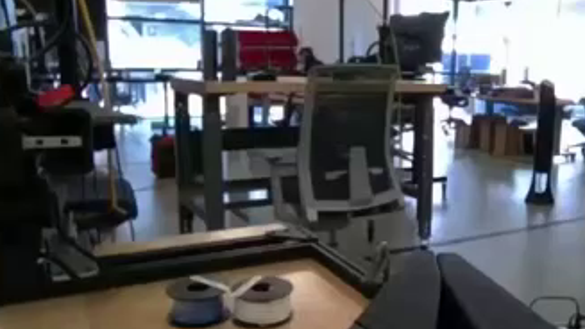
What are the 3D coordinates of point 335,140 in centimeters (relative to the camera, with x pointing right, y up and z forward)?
(19.6, 10.4, 252.0)

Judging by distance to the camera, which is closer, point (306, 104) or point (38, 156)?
point (38, 156)

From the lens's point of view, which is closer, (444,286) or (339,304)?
(444,286)

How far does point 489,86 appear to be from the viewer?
5088 mm

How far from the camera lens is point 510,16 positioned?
5145 millimetres

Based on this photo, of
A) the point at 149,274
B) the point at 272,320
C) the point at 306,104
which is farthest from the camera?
the point at 306,104

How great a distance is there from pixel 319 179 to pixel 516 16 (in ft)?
11.700

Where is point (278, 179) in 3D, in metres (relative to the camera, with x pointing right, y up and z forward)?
(-0.051, -0.068, 2.581)

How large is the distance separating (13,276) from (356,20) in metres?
4.873

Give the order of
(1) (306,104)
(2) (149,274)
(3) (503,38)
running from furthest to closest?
(3) (503,38), (1) (306,104), (2) (149,274)

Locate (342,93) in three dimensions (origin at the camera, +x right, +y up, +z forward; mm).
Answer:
(228, 308, 2534)

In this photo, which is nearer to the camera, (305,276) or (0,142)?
(0,142)

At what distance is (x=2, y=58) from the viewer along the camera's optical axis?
2.183 ft

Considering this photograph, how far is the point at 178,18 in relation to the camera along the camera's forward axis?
5.193 metres

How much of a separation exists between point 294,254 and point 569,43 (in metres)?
4.829

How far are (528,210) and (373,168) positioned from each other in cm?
189.5

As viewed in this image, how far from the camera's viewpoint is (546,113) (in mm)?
4489

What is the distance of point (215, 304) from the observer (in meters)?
0.640

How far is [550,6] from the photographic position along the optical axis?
492.7cm

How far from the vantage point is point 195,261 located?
788 mm

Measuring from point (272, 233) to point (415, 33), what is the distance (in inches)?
132.81

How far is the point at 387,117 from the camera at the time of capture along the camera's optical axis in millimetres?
2619

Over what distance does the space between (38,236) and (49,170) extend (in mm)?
85
